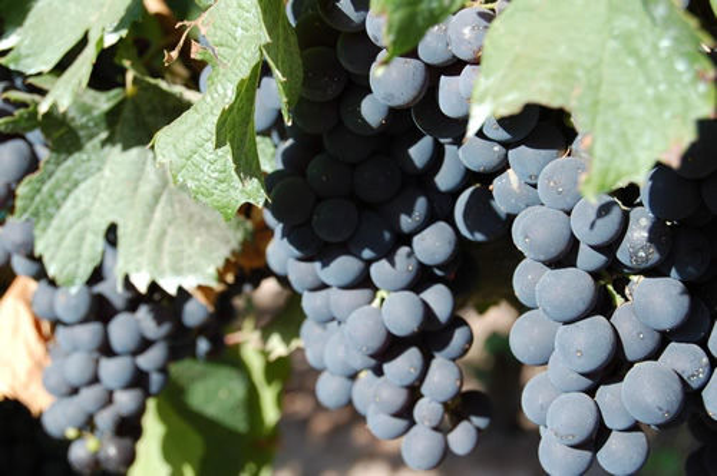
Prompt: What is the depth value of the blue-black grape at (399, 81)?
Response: Depth: 31.5 cm.

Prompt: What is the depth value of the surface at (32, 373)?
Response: Depth: 45.7 cm.

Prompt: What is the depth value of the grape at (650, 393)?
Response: Depth: 31.3 cm.

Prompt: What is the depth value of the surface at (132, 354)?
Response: Depth: 43.9 cm.

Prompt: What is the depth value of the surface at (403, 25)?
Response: Depth: 25.9 cm.

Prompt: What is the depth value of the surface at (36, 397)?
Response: Depth: 46.2 cm.

